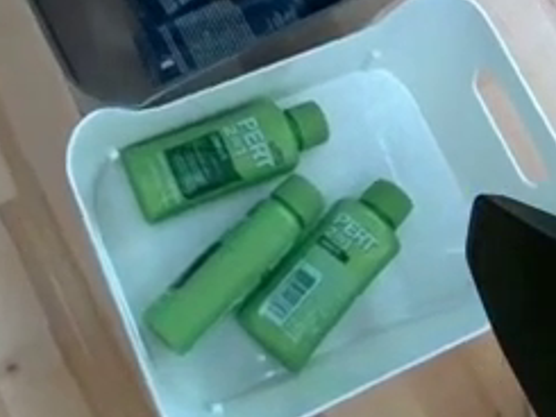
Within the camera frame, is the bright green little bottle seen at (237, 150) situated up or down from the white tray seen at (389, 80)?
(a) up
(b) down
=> (b)
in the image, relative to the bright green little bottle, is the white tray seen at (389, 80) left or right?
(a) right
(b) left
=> (a)
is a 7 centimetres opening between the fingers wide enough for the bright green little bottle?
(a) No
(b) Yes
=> (b)
